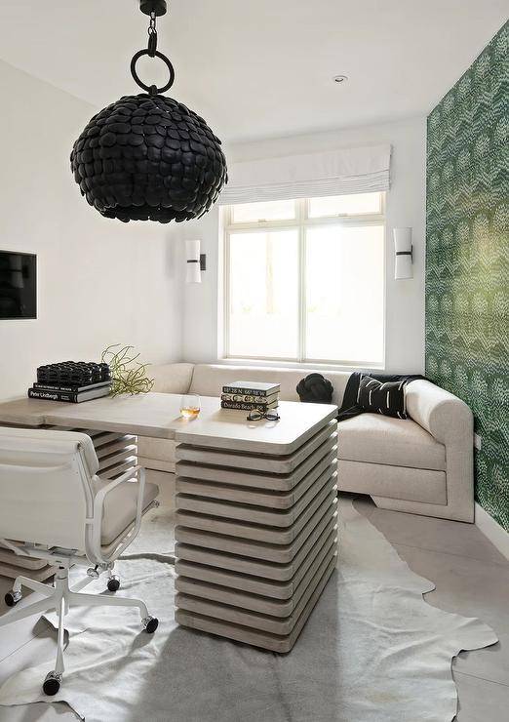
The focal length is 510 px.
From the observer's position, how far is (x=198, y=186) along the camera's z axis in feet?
5.31

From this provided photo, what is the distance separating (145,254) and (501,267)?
297 cm

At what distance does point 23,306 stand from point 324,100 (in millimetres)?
2561

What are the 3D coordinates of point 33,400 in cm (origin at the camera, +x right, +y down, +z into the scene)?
(-114, 20, 264)

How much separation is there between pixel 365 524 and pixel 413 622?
1.02 m

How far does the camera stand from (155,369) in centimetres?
452

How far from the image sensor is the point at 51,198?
347cm

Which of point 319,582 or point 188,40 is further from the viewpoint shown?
point 188,40

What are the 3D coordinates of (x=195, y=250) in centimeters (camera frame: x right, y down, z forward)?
(-57, -107, 496)

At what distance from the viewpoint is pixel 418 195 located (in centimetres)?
423

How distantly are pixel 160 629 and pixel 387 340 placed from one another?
308cm

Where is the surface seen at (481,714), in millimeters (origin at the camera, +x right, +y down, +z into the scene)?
(707, 1102, 1595)

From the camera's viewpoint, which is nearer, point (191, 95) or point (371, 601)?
point (371, 601)

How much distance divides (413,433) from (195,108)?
2852mm

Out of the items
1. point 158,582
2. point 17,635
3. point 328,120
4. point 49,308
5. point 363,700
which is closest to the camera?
point 363,700

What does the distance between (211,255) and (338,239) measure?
127 centimetres

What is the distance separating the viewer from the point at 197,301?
16.9 feet

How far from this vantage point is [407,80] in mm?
3422

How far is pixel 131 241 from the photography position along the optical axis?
14.3 ft

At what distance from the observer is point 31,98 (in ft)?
10.8

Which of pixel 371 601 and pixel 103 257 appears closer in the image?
pixel 371 601

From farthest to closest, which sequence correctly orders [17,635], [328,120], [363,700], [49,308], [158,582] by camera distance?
[328,120]
[49,308]
[158,582]
[17,635]
[363,700]

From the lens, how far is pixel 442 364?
150 inches
